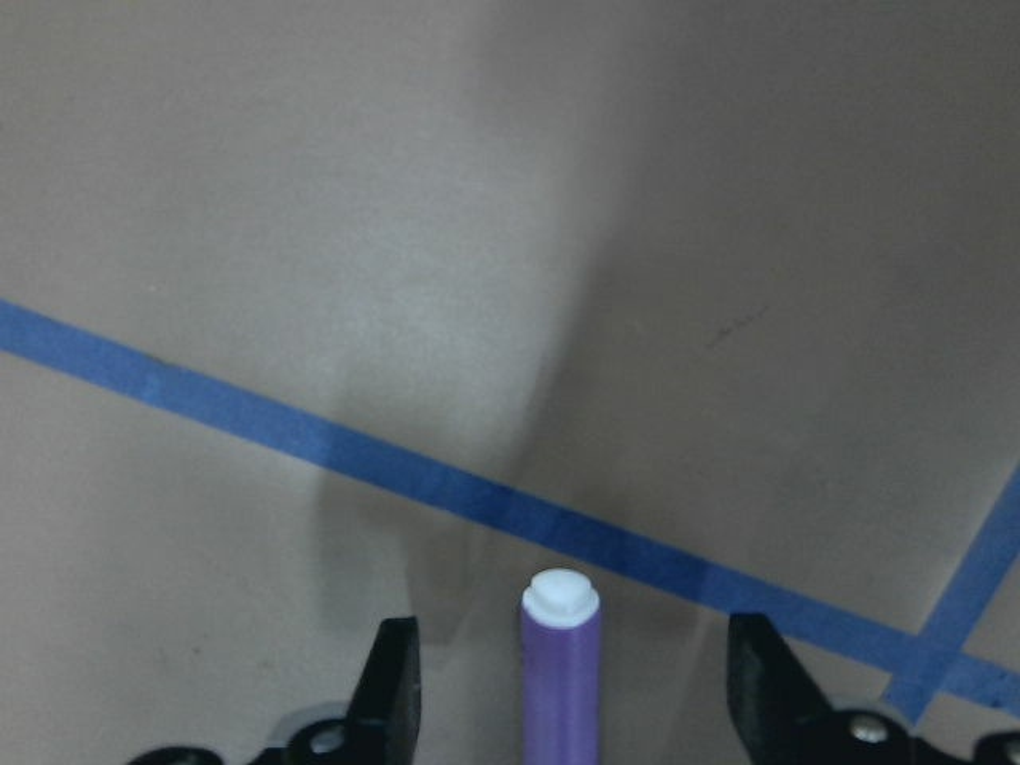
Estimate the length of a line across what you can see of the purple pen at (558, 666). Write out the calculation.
Physical span ≈ 1.5 cm
Opposite edges: (525, 666), (598, 666)
Span in the image = 598 − 525 = 73 px
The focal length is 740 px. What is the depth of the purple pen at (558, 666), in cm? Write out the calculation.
Depth = focal length × physical span / span in the image = 740 × 1.5 / 73 = 15.2 cm
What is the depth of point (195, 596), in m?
0.159
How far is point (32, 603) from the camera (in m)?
0.160
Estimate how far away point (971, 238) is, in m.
0.135
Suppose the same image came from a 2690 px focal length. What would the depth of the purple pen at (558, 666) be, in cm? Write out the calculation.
Depth = focal length × physical span / span in the image = 2690 × 1.5 / 73 = 55.3 cm
